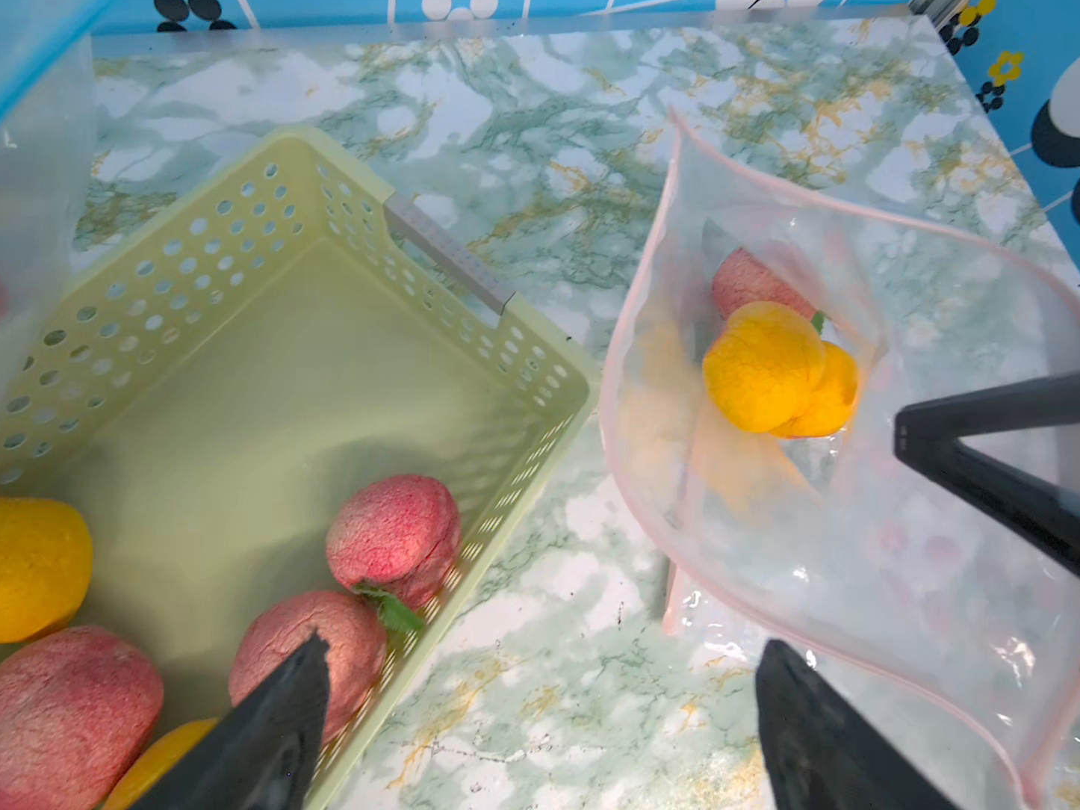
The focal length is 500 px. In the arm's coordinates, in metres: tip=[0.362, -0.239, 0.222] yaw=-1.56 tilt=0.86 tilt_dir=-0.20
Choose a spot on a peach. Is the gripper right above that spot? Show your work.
Peach: pixel (50, 731)
Spot straight below the gripper: (450, 615)
Gap right in the picture ≈ -0.157 m
Gap up in the picture ≈ -0.035 m
Picture right, in the arm's axes = (cos(yaw), sin(yaw)) = (cos(-1.56), sin(-1.56)) = (0.011, -1.000)
Picture up, in the arm's axes = (-sin(yaw), cos(yaw)) = (1.000, 0.011)
Move = gap right × picture right + gap up × picture up = -0.157 × (0.011, -1.000) + (-0.035) × (1.000, 0.011) = (-0.037, 0.157) m
New position = tip + move = (0.362, -0.239) + (-0.037, 0.157) = (0.325, -0.082) m
Length of the move = √((-0.037)² + 0.157²) = 0.161 m
Lined up (within 0.02 m)? 0.161 ≥ 0.02, so no
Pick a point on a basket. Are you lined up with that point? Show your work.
Basket: pixel (259, 364)
Spot straight below the gripper: (450, 615)
Gap right in the picture ≈ -0.122 m
Gap up in the picture ≈ 0.133 m
Picture right, in the arm's axes = (cos(yaw), sin(yaw)) = (cos(-1.56), sin(-1.56)) = (0.011, -1.000)
Picture up, in the arm's axes = (-sin(yaw), cos(yaw)) = (1.000, 0.011)
Move = gap right × picture right + gap up × picture up = -0.122 × (0.011, -1.000) + 0.133 × (1.000, 0.011) = (0.132, 0.123) m
New position = tip + move = (0.362, -0.239) + (0.132, 0.123) = (0.494, -0.116) m
Length of the move = √(0.132² + 0.123²) = 0.180 m
Lined up (within 0.02 m)? 0.180 ≥ 0.02, so no
